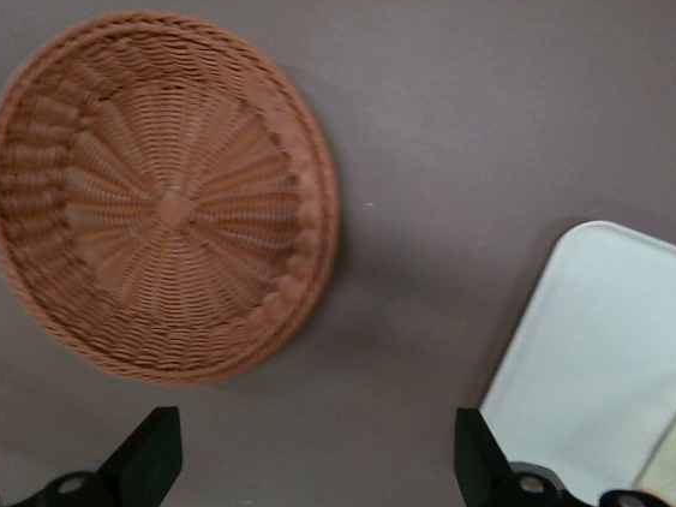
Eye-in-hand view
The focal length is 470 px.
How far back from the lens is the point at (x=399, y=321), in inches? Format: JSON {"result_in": 16.3}
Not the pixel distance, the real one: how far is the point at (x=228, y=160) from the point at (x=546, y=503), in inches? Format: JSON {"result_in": 14.1}
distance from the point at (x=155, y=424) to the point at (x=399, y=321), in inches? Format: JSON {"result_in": 11.8}
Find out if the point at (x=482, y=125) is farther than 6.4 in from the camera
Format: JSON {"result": true}
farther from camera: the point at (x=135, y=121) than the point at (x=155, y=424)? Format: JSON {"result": true}
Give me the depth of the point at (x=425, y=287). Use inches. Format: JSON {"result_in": 15.9}
